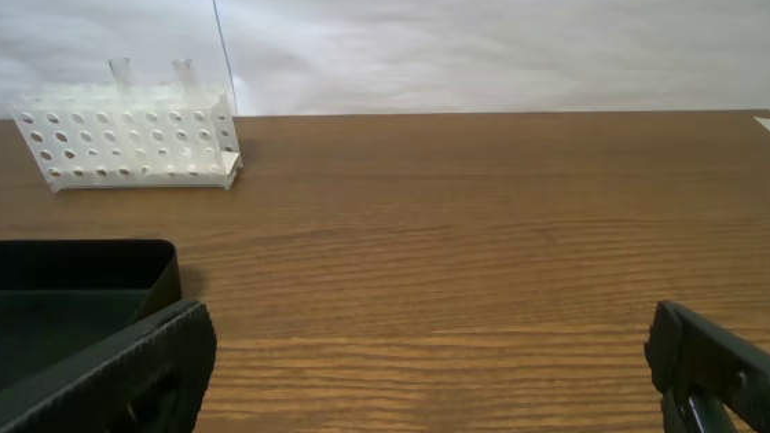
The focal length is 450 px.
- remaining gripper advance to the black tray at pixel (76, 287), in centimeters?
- Around 18.1 cm forward.
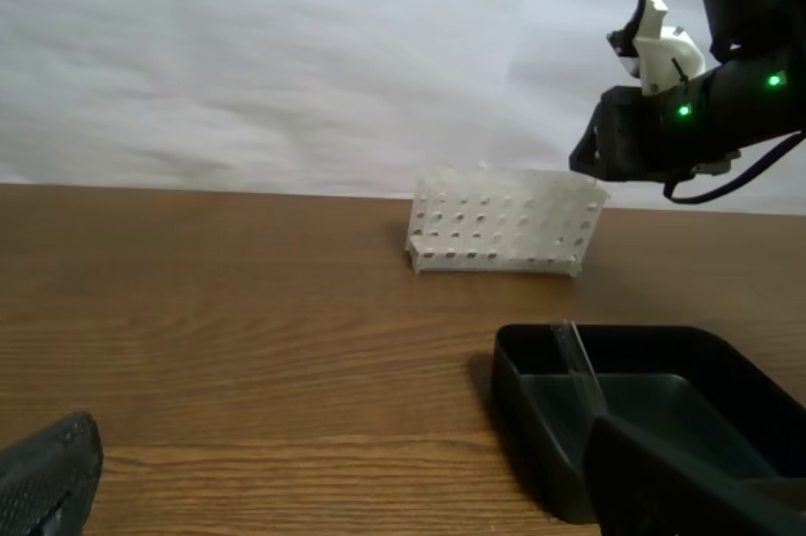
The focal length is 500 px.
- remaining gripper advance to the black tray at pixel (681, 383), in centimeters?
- Around 24.6 cm forward.
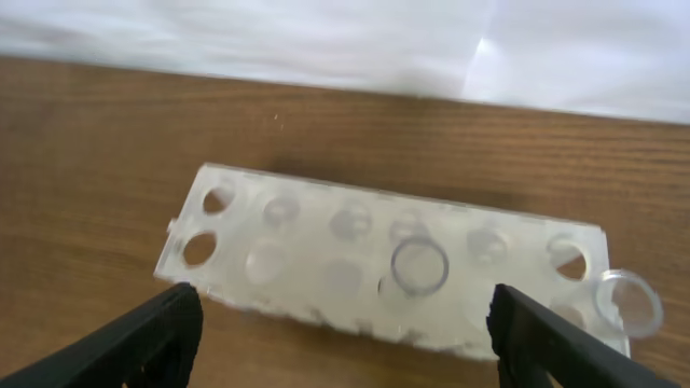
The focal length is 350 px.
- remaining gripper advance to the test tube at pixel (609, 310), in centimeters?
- Around 2.3 cm forward.
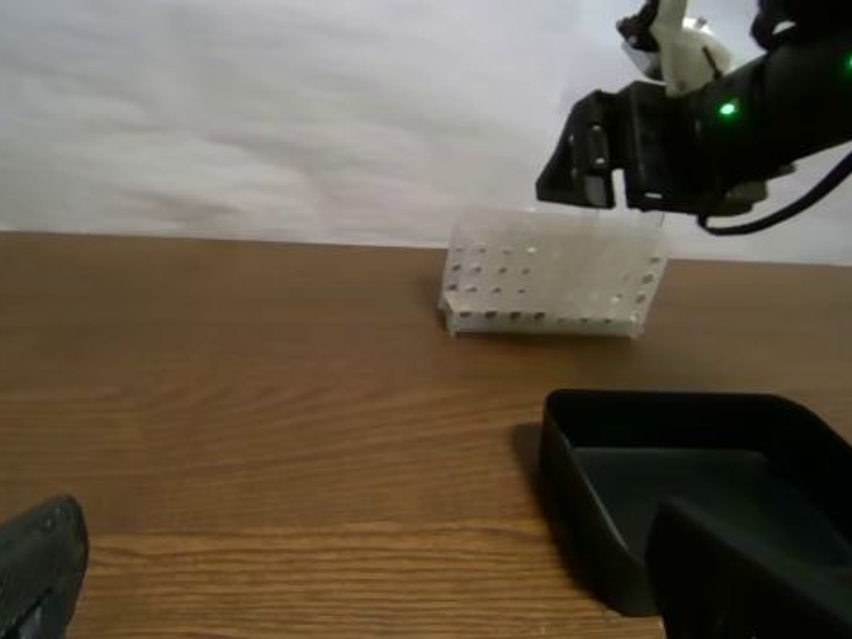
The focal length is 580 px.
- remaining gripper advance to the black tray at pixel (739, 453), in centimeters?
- Around 25.2 cm forward.
